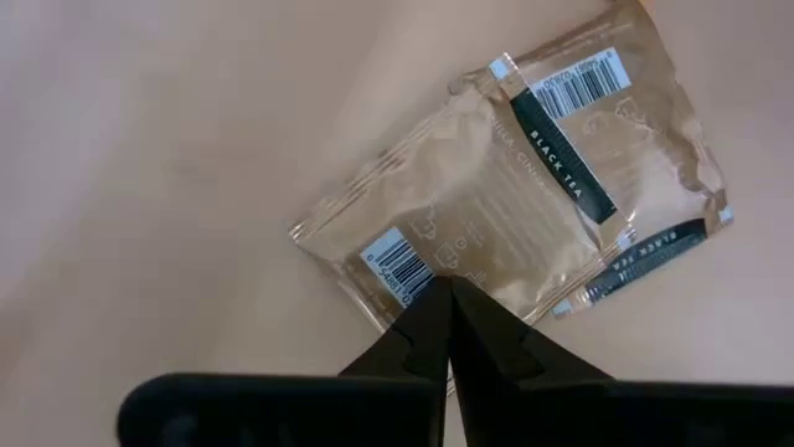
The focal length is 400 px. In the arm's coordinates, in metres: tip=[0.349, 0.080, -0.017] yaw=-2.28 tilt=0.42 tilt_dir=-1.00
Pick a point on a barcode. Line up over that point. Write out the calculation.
Barcode: pixel (593, 78)
Going straight down, the gripper lands at: (437, 297)
Offset right in the image: about 0.038 m
Offset up in the image: about 0.057 m
Image right, in the arm's axes = (cos(yaw), sin(yaw)) = (cos(-2.28), sin(-2.28)) = (-0.651, -0.759)
Image up, in the arm's axes = (-sin(yaw), cos(yaw)) = (0.759, -0.651)
Move = offset right * image right + offset up * image up = 0.038 * (-0.651, -0.759) + 0.057 * (0.759, -0.651) = (0.019, -0.066) m
Goal = tip + move = (0.349, 0.080) + (0.019, -0.066) = (0.368, 0.014) m
Length of the move = sqrt(0.019^2 + (-0.066)^2) = 0.069 m
Lined up before the move (within 0.02 m)? 0.069 >= 0.02, so no
